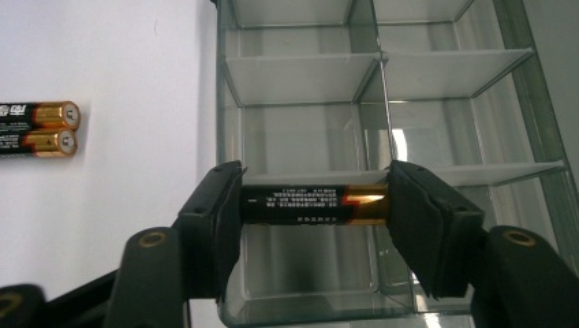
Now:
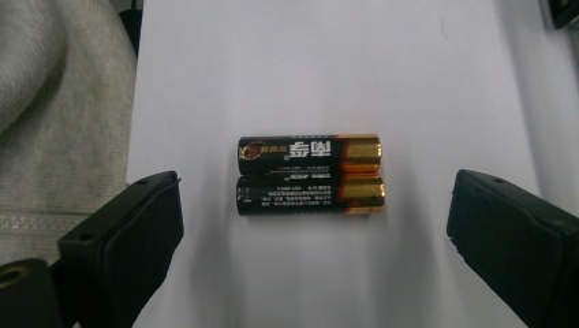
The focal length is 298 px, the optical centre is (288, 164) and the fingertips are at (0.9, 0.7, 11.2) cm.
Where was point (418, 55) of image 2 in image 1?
[132, 46]
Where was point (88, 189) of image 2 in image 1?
out of view
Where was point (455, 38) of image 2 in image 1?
[162, 34]
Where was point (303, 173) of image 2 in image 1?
[7, 127]
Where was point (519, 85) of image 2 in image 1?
[200, 67]
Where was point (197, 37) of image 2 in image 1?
out of view
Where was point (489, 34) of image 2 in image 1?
[187, 30]
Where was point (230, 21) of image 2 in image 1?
out of view
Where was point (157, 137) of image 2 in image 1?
out of view
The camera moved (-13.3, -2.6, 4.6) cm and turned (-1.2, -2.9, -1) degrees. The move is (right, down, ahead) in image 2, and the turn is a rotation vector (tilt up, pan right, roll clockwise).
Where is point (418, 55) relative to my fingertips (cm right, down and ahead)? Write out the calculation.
Same point in image 1: (132, 46)
Lens distortion: small
Corrected for the turn = (132, 46) rotated by (1.2, 2.9, 1) degrees = (152, 39)
Parallax in x = 152 - 418 = -266 px
Pixels from centre = 152 - 288 = -136 px
Depth = (focal length · move right - pixels from centre · move ahead) / parallax = (298 · (-13.3) - (-136) · 4.6) / (-266) = (-3963.4 - (-625.6)) / (-266) = -3337.8 / (-266) = 12.5 cm
Right of the camera = (x - centre x) · depth / focal length = (418 - 288) · 12.5 / 298 = 5.5 cm
Down from the camera = (y - centre y) · depth / focal length = (55 - 164) · 12.5 / 298 = -4.6 cm
Offset = (right, down, depth) - fingertips = (5.5, -4.6, 12.5) - (0.9, 0.7, 11.2) = (4.6, -5.3, 1.3) cm
Would the fingertips close on that exact spot? no
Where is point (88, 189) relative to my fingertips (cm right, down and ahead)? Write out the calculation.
Same point in image 1: out of view, so can't triangulate
Depth by eye ≈ 14.5 cm
Right of the camera ≈ -9.9 cm
Down from the camera ≈ 1.2 cm
Offset = (right, down, depth) - fingertips = (-9.9, 1.2, 14.5) - (0.9, 0.7, 11.2) = (-10.8, 0.5, 3.3) cm
Would the fingertips close on that exact spot? no
